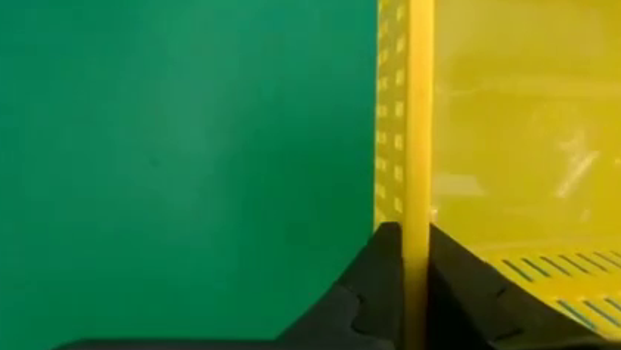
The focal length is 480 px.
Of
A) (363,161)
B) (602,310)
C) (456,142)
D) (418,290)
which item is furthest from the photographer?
(363,161)

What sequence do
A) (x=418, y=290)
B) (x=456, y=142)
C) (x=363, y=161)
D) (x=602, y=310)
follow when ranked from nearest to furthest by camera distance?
(x=418, y=290) → (x=602, y=310) → (x=456, y=142) → (x=363, y=161)

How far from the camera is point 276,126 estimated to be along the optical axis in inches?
7.62

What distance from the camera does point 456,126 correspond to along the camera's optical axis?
18.0 centimetres

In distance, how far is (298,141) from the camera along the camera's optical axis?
0.195 meters

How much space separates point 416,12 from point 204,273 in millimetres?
123

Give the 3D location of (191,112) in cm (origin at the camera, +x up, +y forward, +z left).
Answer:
(2.3, 18.4, 4.4)

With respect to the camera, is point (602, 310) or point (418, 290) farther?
point (602, 310)

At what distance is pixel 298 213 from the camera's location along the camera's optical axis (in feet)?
0.623

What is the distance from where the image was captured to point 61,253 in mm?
163

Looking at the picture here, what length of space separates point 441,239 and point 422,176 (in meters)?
0.014

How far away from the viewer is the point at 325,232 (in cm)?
19.1

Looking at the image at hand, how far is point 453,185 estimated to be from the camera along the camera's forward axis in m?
0.182

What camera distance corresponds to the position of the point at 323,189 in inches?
7.66

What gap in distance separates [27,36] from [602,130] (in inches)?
8.93

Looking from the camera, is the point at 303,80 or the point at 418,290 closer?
the point at 418,290

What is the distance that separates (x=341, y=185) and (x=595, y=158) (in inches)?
4.36

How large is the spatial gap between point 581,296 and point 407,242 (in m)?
0.114

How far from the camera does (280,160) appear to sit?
0.628ft

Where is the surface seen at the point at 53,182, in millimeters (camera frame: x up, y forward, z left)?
(-2, 166, 84)

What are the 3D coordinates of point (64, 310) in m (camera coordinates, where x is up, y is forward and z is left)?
(-0.043, 0.161, 0.078)

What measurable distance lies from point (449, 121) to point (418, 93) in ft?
0.321
